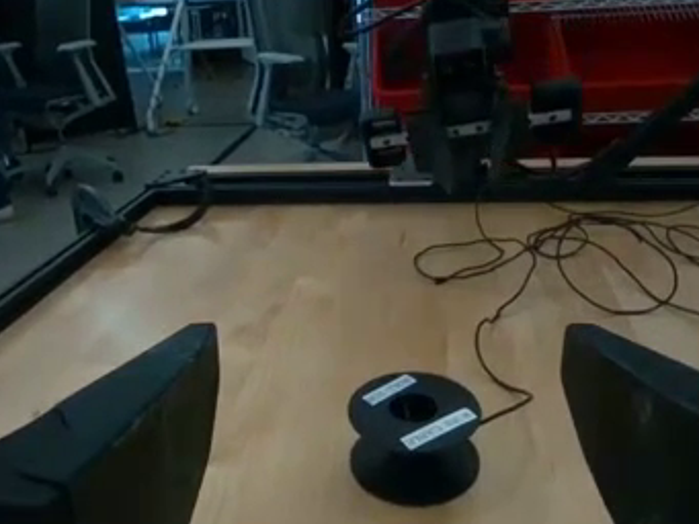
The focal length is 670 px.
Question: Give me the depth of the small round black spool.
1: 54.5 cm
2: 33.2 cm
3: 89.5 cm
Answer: 2

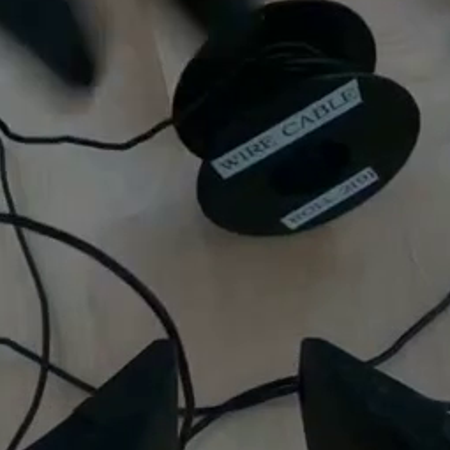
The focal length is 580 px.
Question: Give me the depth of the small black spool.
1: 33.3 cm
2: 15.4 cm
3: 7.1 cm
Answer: 2

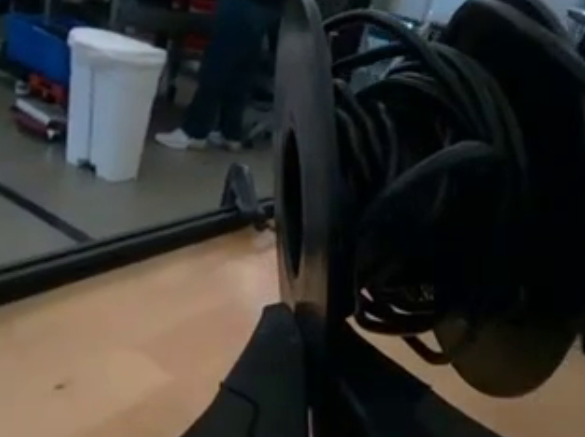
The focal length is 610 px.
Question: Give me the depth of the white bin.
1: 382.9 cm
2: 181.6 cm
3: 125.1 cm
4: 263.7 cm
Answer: 4

